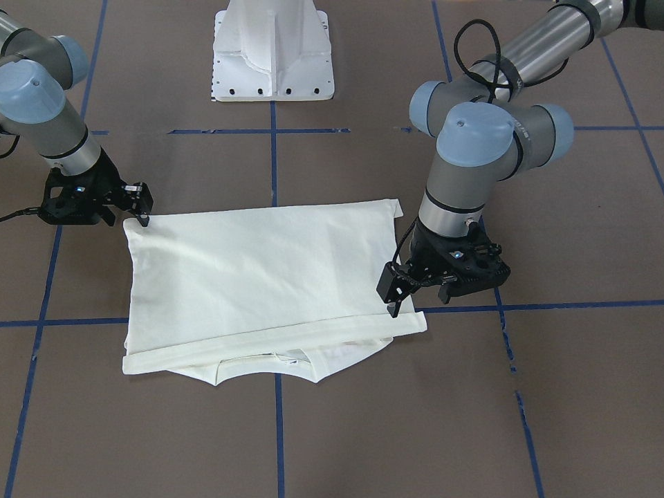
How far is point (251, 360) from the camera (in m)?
0.794
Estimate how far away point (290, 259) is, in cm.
86.9
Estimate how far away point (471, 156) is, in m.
0.524
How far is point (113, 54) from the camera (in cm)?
106.9
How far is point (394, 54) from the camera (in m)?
1.113
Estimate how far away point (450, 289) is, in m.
0.570
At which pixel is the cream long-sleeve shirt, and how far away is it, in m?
(217, 297), 0.829 m
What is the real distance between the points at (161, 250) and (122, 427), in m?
0.298
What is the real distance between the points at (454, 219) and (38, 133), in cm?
53.8
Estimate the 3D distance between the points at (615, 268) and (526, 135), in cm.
50.1
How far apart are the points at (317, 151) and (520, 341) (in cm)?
52.6
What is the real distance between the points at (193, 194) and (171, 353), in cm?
31.2
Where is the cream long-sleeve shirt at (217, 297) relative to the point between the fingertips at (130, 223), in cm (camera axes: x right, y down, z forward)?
16.7, 13.2, -4.2
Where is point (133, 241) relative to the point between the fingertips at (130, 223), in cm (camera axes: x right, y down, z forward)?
1.1, 3.3, -1.6
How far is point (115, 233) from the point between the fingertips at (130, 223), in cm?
4.0
